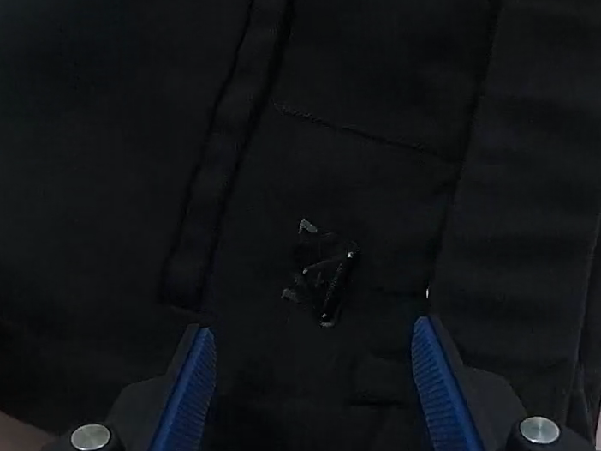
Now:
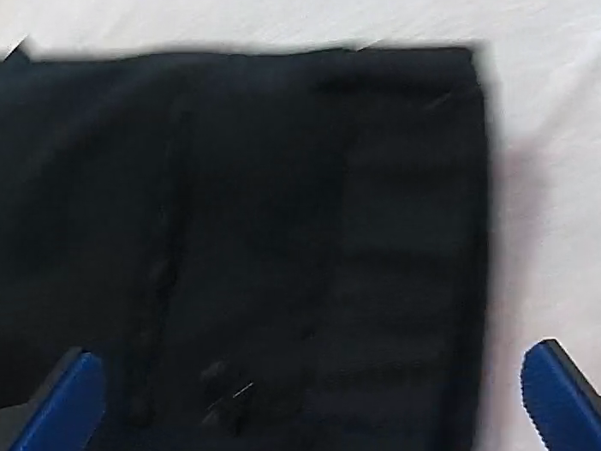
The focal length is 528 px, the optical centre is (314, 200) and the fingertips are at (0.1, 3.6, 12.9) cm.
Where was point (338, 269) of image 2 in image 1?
[485, 117]
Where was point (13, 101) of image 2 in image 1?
out of view
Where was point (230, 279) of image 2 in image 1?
[335, 119]
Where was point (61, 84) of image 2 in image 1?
out of view
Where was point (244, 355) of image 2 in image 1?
[348, 213]
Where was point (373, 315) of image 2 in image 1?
[517, 178]
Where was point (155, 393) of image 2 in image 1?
[216, 255]
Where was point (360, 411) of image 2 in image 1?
[501, 291]
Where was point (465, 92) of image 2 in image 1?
out of view
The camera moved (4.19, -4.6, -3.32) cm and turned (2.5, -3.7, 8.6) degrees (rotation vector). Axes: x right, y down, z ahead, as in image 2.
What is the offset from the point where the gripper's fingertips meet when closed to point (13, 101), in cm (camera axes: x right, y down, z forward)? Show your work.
Same point in image 1: out of view, so can't triangulate
Estimated depth: about 25.0 cm
Right of the camera: about -16.4 cm
Down from the camera: about -5.4 cm
From the fingertips = (right, down, depth) - fingertips = (-16.4, -5.4, 25.0) - (0.1, 3.6, 12.9) = (-16.5, -9.0, 12.1) cm
Between the fingers? no
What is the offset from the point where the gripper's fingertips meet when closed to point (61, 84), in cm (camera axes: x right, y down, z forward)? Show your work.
Same point in image 1: out of view, so can't triangulate
Estimated depth: about 24.3 cm
Right of the camera: about -13.0 cm
Down from the camera: about -5.9 cm
From the fingertips = (right, down, depth) - fingertips = (-13.0, -5.9, 24.3) - (0.1, 3.6, 12.9) = (-13.1, -9.5, 11.4) cm
Between the fingers? no
